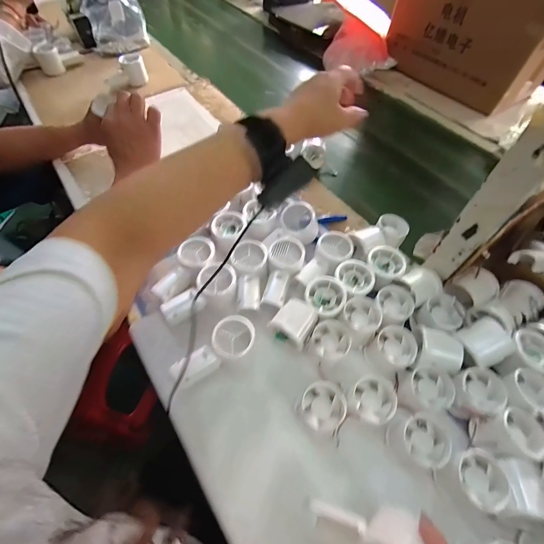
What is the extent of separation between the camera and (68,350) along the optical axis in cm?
19.8

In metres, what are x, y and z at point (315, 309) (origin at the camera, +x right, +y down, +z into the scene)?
(0.062, 0.053, 0.414)

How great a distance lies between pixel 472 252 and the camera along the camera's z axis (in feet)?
1.224

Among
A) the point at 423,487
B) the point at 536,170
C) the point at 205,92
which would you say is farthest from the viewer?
the point at 205,92

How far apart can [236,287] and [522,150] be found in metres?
0.356

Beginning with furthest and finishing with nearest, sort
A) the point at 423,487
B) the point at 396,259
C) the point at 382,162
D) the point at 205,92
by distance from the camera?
the point at 205,92, the point at 382,162, the point at 396,259, the point at 423,487

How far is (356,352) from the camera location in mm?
409

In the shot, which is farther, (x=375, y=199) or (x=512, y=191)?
(x=375, y=199)

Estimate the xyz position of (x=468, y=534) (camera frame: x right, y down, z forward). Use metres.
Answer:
(0.207, 0.277, 0.308)

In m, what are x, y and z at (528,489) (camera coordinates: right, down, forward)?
(0.261, 0.221, 0.297)

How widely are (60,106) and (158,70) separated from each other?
269 mm

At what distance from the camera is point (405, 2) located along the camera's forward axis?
79.1cm

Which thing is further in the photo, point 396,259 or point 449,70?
point 449,70

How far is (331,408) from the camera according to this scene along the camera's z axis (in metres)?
0.348

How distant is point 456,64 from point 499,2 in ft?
0.424

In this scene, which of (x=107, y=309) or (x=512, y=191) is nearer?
(x=107, y=309)

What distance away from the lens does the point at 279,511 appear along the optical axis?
1.076 feet

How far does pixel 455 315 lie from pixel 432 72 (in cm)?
76.7

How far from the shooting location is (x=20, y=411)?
0.177 metres

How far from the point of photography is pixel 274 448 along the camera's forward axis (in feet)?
1.177

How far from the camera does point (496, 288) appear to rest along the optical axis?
43.2 centimetres

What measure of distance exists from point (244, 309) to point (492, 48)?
0.854 meters

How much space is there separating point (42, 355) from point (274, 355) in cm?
27.3
